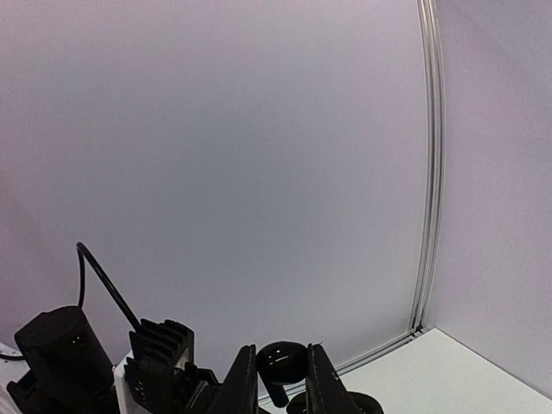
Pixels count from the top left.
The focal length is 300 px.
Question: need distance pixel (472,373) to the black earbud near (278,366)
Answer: 0.680 meters

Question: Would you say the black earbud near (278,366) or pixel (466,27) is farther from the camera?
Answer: Pixel (466,27)

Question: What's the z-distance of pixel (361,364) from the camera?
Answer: 0.619 meters

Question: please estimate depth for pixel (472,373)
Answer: 0.490 meters

